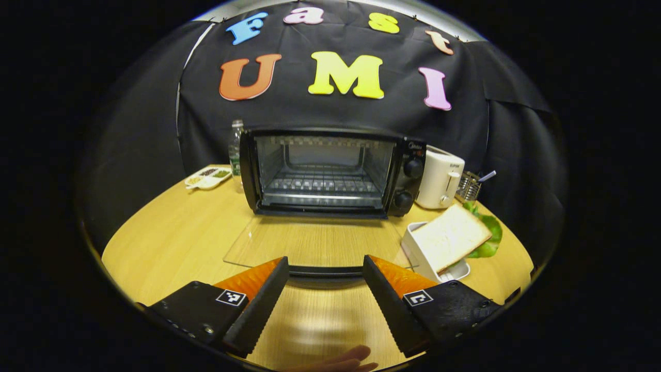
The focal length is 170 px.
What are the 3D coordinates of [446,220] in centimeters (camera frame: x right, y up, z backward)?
(19.6, -5.8, -21.9)

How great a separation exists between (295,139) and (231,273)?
0.827ft

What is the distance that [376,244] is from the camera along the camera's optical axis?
10.32 inches

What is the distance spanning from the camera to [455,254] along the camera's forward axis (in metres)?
0.172

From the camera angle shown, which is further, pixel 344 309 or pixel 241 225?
pixel 241 225

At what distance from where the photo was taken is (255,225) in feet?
0.963

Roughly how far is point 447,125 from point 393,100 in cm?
30.6

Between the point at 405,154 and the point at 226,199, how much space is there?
416 mm

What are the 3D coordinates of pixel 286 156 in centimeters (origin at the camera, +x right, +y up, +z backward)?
(-11.8, 10.8, -44.9)

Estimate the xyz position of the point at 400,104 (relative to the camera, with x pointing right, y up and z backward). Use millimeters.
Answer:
(324, 432, -592)

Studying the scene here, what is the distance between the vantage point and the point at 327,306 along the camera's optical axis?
15.6cm

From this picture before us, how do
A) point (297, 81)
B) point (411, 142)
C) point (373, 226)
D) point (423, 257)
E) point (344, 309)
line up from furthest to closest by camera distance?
point (297, 81) → point (373, 226) → point (411, 142) → point (423, 257) → point (344, 309)

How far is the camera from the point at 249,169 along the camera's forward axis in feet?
0.870

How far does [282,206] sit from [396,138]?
0.249 metres

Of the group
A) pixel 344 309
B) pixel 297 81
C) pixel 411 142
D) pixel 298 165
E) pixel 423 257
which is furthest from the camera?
pixel 297 81

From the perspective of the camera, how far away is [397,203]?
29.6 centimetres

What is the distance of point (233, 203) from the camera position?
13.94 inches

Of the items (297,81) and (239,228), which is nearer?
(239,228)

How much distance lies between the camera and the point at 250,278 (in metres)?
0.094

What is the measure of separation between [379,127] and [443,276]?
2.134ft

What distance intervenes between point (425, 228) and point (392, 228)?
7.4 centimetres

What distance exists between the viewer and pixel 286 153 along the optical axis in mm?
447

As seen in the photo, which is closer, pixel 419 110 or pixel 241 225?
pixel 241 225
